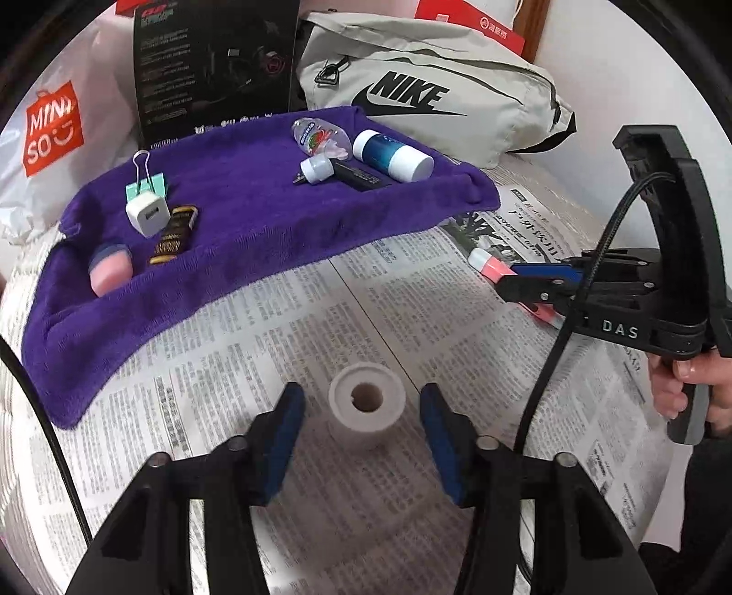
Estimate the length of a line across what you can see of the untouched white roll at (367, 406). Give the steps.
True size: about 2.7 cm
Edge pixels: (329, 406), (404, 406)
Size in pixels = 404 - 329 = 75 px
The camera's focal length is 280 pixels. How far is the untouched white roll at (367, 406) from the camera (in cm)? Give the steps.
Depth = focal length * true size / size in pixels = 280 * 2.7 / 75 = 10.1 cm
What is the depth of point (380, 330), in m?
0.152
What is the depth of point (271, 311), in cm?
15.0
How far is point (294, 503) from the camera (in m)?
0.095
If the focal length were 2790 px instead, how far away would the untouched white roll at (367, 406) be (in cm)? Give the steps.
Depth = focal length * true size / size in pixels = 2790 * 2.7 / 75 = 100.4 cm
